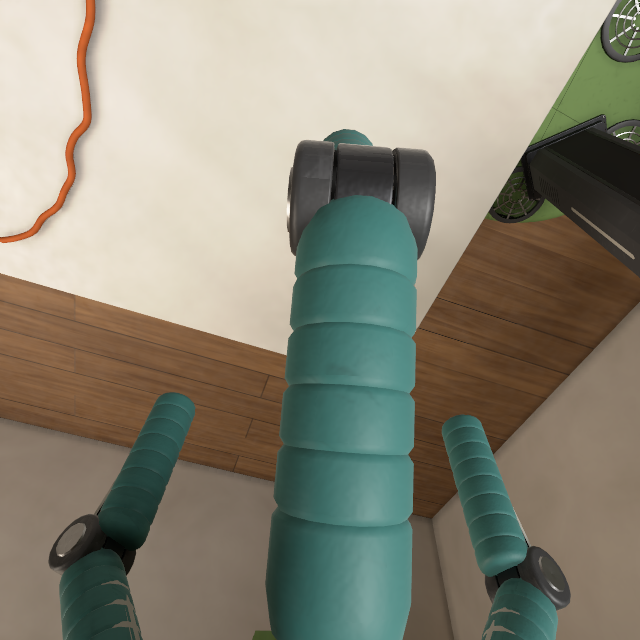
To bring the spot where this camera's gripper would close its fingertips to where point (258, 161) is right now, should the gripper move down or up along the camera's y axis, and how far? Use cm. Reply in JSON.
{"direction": "up", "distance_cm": 19.1}

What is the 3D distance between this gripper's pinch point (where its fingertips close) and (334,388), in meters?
0.092

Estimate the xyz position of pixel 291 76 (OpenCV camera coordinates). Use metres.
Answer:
(-0.029, -0.249, 0.425)

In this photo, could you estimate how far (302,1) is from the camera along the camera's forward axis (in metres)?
0.389

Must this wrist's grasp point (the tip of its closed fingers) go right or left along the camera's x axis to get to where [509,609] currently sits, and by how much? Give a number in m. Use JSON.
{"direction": "right", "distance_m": 0.042}

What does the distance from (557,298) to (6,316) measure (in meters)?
1.987

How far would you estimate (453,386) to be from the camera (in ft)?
5.485

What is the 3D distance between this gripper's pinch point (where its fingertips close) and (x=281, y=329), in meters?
0.485

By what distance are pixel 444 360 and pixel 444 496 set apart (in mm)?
919

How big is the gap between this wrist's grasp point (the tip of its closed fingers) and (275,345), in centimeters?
50.5

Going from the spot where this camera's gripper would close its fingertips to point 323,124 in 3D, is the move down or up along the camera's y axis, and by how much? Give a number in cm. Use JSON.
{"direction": "up", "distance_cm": 22.1}

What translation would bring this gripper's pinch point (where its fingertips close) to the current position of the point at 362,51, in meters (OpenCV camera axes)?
(0.040, -0.274, 0.280)

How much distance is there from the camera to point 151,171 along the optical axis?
486 mm

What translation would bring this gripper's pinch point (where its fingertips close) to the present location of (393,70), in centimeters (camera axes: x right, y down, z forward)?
(7.2, -26.1, 28.8)

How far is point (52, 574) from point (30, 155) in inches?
64.86

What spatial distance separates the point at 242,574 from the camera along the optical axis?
1.720 metres

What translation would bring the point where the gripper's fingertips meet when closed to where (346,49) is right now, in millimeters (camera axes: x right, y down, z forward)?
(24, -276, 279)

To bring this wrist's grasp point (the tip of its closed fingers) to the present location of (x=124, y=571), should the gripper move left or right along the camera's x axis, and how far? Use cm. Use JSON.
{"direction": "left", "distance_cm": 5.0}

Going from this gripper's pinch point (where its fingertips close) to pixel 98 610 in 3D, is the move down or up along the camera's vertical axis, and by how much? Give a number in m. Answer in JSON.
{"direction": "down", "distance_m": 0.051}

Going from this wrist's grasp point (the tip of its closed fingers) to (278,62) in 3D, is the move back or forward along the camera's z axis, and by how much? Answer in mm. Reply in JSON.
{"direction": "forward", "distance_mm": 288}
